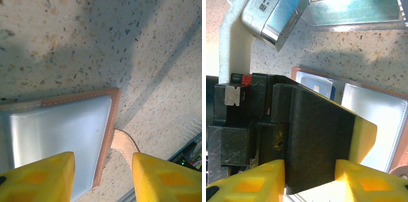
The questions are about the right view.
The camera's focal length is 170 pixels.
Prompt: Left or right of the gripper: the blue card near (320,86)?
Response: For the blue card near (320,86), it's right.

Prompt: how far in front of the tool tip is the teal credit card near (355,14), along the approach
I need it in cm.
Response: About 10.4 cm, forward only.

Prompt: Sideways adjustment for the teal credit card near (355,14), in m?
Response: Best guess: 0.041 m right.

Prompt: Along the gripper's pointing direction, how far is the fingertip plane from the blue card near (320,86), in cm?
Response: The blue card near (320,86): 11.5 cm.

